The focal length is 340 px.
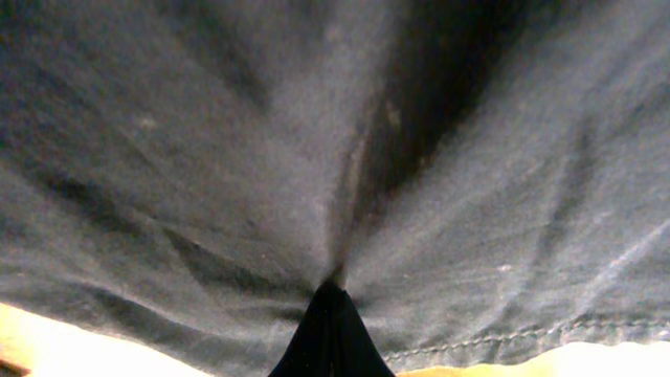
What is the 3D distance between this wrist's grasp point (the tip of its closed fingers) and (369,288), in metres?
0.012

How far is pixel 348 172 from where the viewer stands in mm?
74

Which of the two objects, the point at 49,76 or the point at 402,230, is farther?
the point at 402,230

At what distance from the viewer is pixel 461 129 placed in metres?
0.064

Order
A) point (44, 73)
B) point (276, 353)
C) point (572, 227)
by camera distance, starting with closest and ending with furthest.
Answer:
point (44, 73) < point (572, 227) < point (276, 353)

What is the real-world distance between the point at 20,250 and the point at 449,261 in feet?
0.381

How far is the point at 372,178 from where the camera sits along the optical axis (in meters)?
0.075

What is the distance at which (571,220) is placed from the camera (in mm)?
80

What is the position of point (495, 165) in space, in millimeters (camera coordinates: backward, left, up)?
(-70, -33, 5)

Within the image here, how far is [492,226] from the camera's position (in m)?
0.082

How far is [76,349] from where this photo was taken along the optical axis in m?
0.155

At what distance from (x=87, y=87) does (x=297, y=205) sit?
4.7cm

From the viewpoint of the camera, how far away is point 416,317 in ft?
0.376

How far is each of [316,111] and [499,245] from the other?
59mm

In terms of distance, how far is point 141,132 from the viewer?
6.9cm

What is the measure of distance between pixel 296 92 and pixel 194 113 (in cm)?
2.1

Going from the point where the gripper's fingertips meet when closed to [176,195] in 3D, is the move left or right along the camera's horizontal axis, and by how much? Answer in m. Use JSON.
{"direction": "left", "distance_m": 0.037}

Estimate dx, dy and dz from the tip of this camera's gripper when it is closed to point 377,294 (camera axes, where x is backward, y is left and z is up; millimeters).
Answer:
(-7, -13, 2)

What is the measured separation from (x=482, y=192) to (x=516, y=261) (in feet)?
0.096

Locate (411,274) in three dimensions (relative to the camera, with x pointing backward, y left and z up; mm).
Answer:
(-95, -21, -24)

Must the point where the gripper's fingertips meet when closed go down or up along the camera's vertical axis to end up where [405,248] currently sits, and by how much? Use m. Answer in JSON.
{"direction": "up", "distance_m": 0.019}

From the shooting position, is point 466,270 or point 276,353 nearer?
point 466,270

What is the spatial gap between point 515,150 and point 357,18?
40mm

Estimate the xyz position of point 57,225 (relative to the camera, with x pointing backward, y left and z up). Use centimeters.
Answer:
(-8.4, 7.0, -0.9)

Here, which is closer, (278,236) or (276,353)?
(278,236)

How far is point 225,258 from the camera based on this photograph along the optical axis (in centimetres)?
9.4

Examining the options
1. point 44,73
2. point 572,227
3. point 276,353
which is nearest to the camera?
point 44,73
